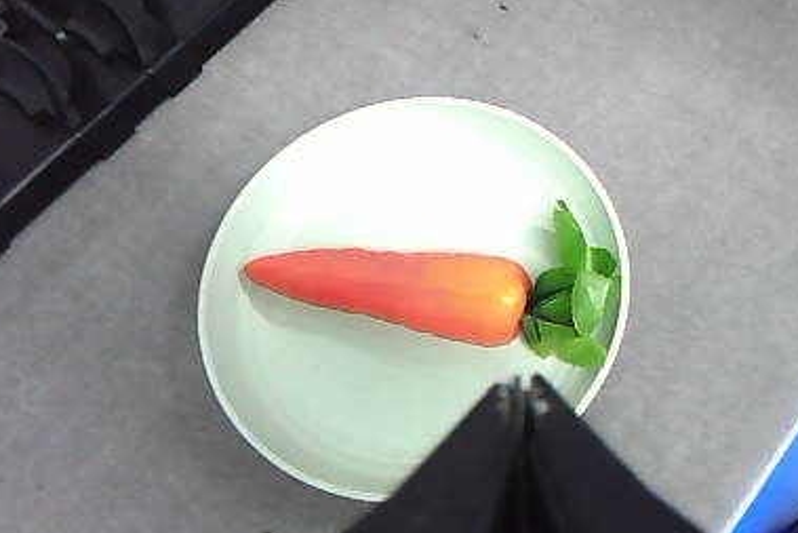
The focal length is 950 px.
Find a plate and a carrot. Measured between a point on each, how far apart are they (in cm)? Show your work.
Plate: at (344, 401), depth ≈ 44.5 cm
Carrot: at (451, 295), depth ≈ 43.2 cm
Gap in the image plane ≈ 7.1 cm
Depth gap = 44.5 − 43.2 = 1.3 cm
Total distance = √(gap in the image plane² + depth gap²) = √(7.1² + 1.3²) = 7.2 cm
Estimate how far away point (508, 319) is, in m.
0.43
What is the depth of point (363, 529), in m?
0.09
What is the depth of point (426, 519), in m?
0.09
